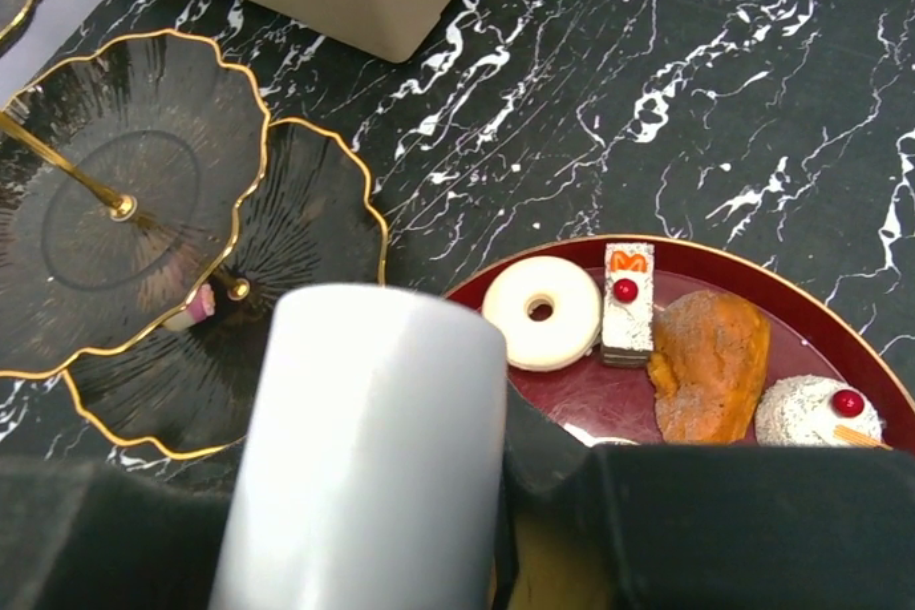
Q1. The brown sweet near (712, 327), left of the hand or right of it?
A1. Right

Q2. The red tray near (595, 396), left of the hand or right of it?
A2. Right

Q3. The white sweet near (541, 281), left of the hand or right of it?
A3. Right

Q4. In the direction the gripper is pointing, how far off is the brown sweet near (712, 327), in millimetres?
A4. 101 mm

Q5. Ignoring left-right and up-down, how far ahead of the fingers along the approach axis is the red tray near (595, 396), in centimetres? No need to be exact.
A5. 9 cm

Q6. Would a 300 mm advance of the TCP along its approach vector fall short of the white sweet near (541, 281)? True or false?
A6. False

